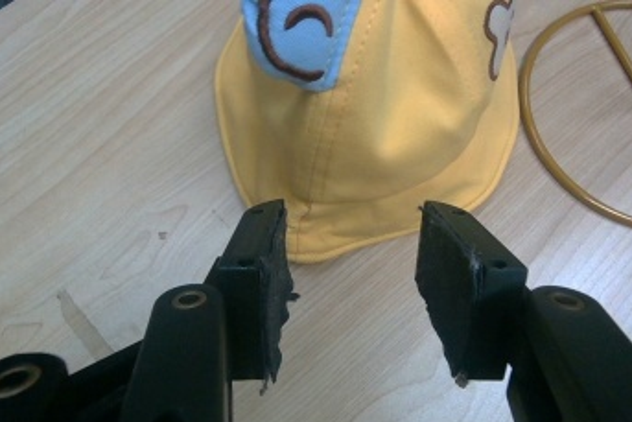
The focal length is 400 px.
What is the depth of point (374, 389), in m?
0.205
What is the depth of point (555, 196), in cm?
23.1
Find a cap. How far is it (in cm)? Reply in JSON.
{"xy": [367, 87], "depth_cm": 14.6}
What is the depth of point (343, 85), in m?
0.143
